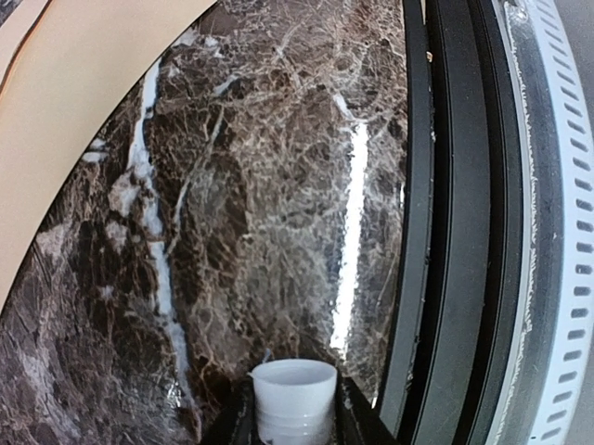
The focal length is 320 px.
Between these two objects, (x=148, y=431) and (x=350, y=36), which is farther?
(x=350, y=36)

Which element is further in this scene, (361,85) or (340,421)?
(361,85)

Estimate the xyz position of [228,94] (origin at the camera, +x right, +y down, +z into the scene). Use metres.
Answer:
(-0.021, -0.046, 0.105)

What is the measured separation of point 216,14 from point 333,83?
0.187 feet

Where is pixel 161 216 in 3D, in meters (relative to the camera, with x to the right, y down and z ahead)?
(-0.042, -0.002, 0.099)

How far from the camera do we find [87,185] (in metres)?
0.097

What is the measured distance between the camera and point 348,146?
4.21 inches

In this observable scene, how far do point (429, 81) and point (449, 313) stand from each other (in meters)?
0.093

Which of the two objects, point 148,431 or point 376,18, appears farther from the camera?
point 376,18

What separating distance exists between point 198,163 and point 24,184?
7.2cm

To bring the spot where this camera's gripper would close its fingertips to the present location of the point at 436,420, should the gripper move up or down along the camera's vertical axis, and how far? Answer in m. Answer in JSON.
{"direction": "down", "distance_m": 0.023}

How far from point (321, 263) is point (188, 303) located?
45 mm

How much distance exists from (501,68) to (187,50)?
0.144 meters

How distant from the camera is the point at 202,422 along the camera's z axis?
92 millimetres

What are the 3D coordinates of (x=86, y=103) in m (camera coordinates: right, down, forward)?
(-0.077, -0.046, 0.098)

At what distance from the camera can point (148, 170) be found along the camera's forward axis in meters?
0.100

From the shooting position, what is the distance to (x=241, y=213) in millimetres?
101

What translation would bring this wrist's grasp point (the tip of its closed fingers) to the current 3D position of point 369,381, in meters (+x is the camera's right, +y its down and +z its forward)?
(0.026, 0.001, 0.007)

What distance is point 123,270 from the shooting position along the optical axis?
9.6 centimetres

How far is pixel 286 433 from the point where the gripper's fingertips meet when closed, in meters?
0.017

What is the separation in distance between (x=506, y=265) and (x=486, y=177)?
37 millimetres

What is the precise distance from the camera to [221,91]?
105 mm

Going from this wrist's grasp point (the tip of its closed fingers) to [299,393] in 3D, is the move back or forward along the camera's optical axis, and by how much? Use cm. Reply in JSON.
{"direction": "back", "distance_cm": 1.8}

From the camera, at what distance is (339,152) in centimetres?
10.6

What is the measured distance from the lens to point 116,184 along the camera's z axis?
0.322 ft
